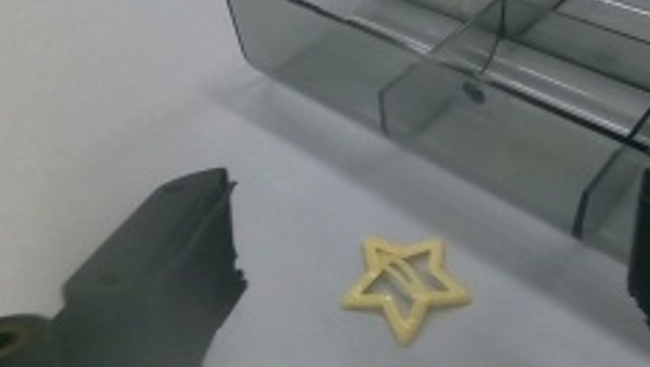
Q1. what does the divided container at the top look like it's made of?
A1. Clear, smoky-tinted plastic

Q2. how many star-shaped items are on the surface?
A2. There is one star-shaped item.

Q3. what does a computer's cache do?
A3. It keeps frequently used data close at hand so it can be accessed faster.

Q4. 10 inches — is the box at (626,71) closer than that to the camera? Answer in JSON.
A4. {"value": true}

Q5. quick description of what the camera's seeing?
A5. A yellow star-shaped clip lies on a pale surface between dark gripper fingers, with a smoky see-through compartment box behind it.

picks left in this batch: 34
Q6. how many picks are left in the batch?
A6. 34 picks

